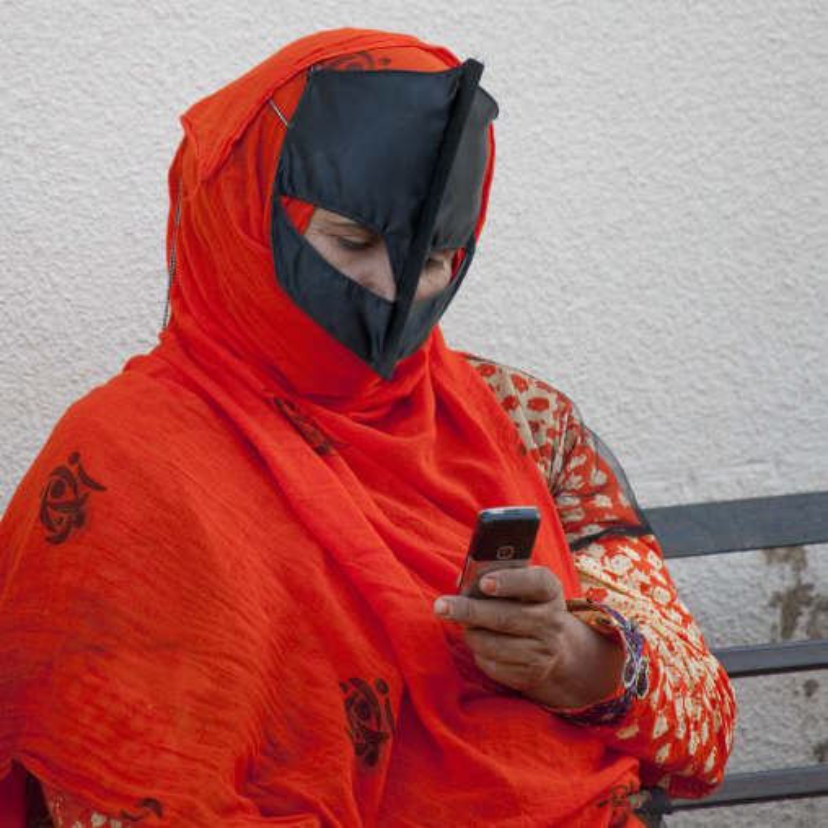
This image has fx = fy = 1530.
If you measured straight from the spot at pixel (238,126) to the black face mask seen at (385,191) with a ruler, what would you get in centimeters? Digits only.
12.0
If you measured straight from the floral patterned sleeve seen at (626,598) to the mobile phone seen at (499,545) with a ruler, what would you get in centimeters? Digits only.
23.8
If you measured straight from the spot at pixel (178,23) to the spot at pixel (827,17) with a ruler, what would you get in centimeters? Digits only.
67.4
Judge whether the mobile phone lies more than 42 cm away from the camera. Write 1 for yes and 0 for no.
1
What depth would a depth sensor at the camera report for the black face mask in centimeters? Digits only.
103.7
Need depth of the floral patterned sleeve from the camera. Answer in centimeters. Digits only.
119.2
Find which of the spot at pixel (827,17) and the spot at pixel (331,158) lies farther from the camera.
spot at pixel (827,17)
